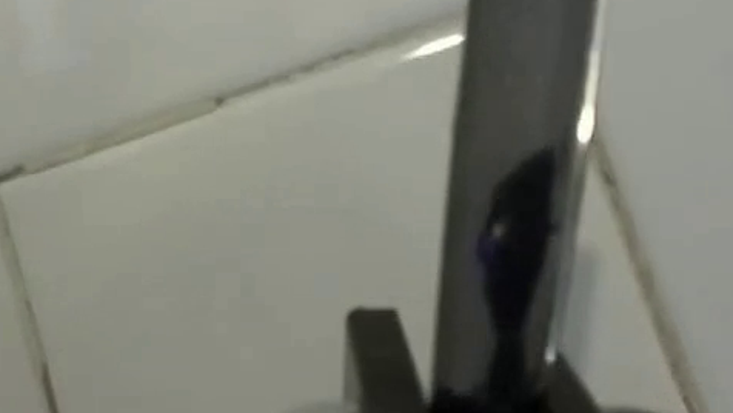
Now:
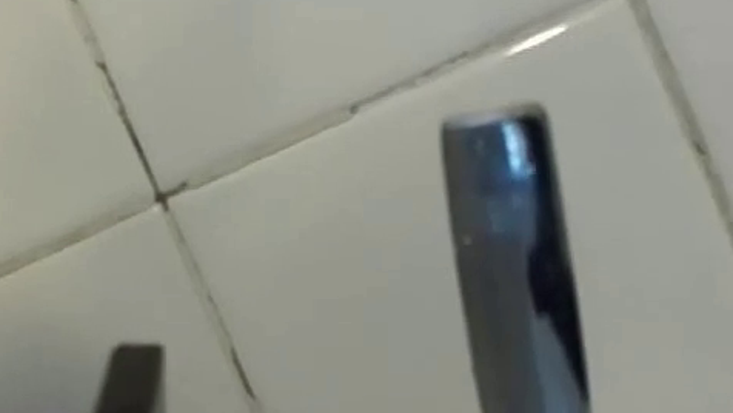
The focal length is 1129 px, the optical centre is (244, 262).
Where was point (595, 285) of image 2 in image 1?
hidden
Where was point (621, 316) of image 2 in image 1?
hidden
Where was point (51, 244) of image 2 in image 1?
out of view
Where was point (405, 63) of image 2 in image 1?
[284, 56]
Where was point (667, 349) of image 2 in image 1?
hidden
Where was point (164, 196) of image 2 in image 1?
out of view
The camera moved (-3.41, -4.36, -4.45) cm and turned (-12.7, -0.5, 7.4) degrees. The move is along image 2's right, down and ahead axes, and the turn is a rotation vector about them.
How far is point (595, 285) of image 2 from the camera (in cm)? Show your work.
Same point in image 1: hidden, so can't triangulate
Depth ≈ 24.4 cm
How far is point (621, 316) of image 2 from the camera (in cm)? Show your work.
Same point in image 1: hidden, so can't triangulate
Depth ≈ 24.4 cm
